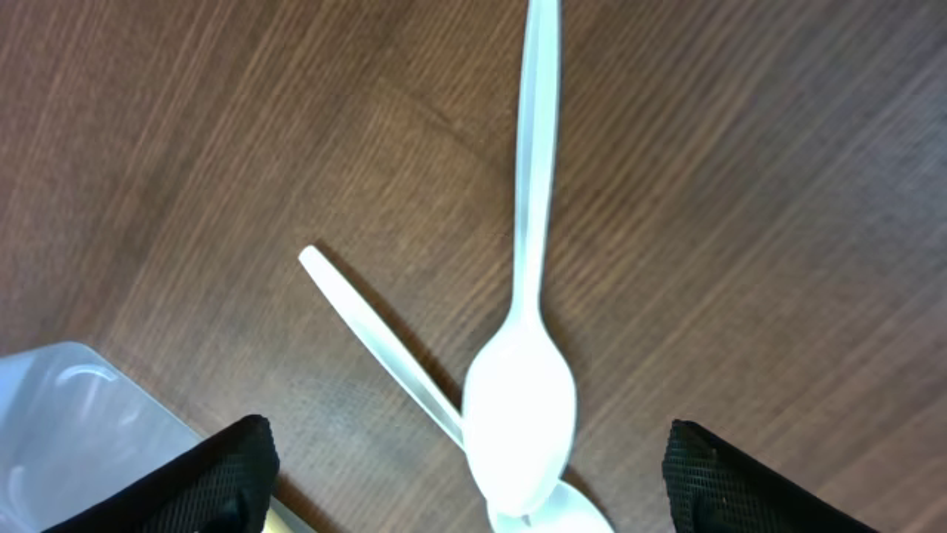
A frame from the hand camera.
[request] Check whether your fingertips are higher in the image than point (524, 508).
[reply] yes
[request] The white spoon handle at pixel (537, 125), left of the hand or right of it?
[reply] right
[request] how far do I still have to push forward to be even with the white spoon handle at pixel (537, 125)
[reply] 0.09 meters
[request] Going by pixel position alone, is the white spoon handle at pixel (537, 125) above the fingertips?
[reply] yes
